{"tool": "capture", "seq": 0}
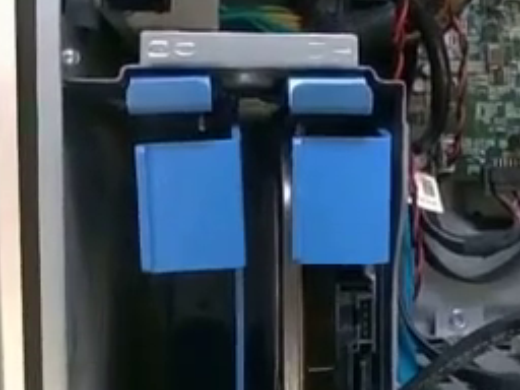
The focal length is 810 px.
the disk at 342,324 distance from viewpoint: 6.9 inches
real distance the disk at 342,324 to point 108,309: 2.7 inches
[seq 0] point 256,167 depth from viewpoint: 7.1 inches
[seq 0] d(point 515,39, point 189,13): 5.8 inches
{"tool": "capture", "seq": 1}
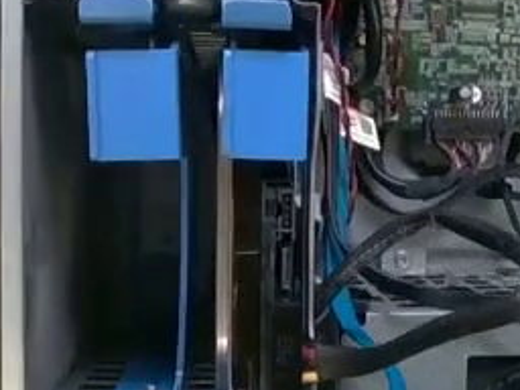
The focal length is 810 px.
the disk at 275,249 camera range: 8.1 inches
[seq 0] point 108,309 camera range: 8.4 inches
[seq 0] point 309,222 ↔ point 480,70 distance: 6.5 inches
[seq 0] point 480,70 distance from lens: 12.0 inches
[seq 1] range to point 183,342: 9.3 inches
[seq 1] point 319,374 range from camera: 7.9 inches
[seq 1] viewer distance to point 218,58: 8.2 inches
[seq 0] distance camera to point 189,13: 8.5 inches
